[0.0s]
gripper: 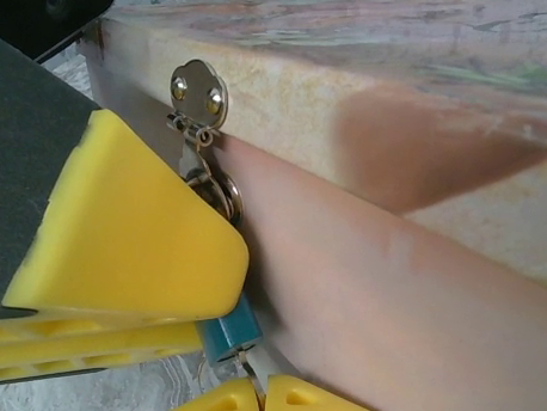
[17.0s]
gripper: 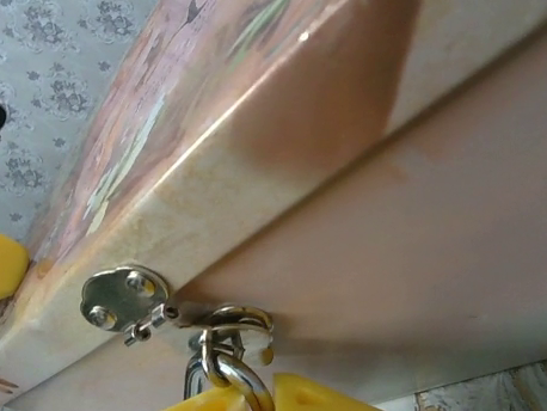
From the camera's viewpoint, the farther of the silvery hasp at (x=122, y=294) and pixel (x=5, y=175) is pixel (x=5, y=175).
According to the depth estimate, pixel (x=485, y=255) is 0.068 m from the camera.
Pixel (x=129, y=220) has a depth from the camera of 0.063 m.
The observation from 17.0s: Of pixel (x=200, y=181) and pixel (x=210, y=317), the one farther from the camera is pixel (x=210, y=317).
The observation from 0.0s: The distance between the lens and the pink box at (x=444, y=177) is 0.050 m.
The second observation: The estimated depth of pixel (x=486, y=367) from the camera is 0.097 m.
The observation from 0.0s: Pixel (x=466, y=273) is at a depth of 0.052 m.
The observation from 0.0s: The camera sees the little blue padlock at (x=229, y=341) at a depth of 0.088 m.
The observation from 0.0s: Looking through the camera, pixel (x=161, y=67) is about 0.094 m away.
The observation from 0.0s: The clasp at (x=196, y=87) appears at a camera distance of 0.083 m.
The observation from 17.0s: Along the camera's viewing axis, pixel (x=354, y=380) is 0.108 m out.
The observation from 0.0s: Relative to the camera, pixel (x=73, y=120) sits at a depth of 0.068 m.
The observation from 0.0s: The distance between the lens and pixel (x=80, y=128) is 0.068 m.
